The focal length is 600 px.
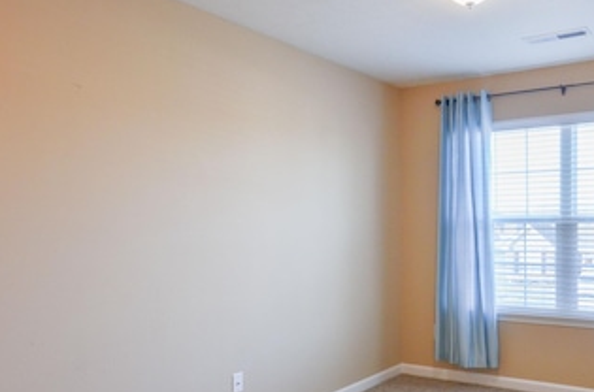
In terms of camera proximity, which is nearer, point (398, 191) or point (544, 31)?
point (544, 31)

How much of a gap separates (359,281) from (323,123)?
1.22 meters

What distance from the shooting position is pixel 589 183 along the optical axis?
4.04 m

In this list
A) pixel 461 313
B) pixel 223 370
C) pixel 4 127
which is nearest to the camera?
pixel 4 127

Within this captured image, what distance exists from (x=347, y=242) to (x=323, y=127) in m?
0.85

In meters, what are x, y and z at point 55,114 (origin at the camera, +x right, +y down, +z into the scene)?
(-1.00, -0.33, 2.78)

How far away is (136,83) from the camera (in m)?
3.10

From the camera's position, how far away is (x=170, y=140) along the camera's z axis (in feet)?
10.6

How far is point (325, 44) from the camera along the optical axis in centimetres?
397

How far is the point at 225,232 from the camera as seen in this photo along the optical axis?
3.47 m

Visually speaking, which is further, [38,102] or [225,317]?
[225,317]

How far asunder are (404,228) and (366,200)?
0.57 metres

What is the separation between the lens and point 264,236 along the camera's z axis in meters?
3.73

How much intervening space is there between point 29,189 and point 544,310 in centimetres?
342

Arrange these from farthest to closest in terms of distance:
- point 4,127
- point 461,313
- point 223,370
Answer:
point 461,313 > point 223,370 > point 4,127

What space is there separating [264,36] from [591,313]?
2.91 m

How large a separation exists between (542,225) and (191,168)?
258cm

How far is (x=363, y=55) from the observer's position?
4.20 metres

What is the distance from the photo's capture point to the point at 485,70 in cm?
446

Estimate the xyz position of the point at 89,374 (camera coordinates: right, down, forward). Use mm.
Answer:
(-919, 815, 2793)

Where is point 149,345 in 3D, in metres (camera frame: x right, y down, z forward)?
(-0.71, 0.75, 3.03)

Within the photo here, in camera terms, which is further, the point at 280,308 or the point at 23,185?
the point at 280,308

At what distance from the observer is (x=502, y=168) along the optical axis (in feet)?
14.7
